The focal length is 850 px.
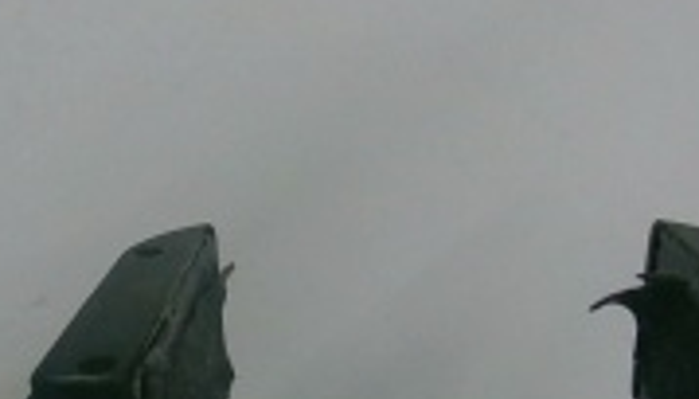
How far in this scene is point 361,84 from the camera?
0.701 ft

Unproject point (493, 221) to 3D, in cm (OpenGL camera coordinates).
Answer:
(3.4, -0.5, -19.8)

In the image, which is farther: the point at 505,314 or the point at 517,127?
the point at 517,127

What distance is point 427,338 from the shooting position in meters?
0.18

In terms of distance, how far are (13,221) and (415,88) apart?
0.10 m

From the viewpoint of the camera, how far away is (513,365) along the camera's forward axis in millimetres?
181

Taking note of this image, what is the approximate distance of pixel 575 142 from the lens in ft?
0.69

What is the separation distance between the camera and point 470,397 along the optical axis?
0.18m

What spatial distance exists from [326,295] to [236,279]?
20 millimetres

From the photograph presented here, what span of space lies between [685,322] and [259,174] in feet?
0.40

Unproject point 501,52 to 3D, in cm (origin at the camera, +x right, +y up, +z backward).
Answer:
(3.9, 3.7, -22.1)

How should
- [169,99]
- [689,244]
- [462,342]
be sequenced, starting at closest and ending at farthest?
[689,244]
[462,342]
[169,99]

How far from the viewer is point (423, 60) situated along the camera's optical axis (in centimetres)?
21.8

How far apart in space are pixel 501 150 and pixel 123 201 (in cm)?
9.0

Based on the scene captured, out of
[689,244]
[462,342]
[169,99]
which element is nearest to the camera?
[689,244]

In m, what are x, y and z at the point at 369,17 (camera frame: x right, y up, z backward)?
(0.005, 0.046, -0.223)

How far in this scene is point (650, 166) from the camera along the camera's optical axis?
8.20 inches

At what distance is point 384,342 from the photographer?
0.18 metres

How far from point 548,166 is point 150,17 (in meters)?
0.10

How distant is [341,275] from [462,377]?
35mm

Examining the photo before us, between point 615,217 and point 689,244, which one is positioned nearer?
point 689,244

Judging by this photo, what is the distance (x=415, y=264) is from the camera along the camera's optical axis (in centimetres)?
19.1
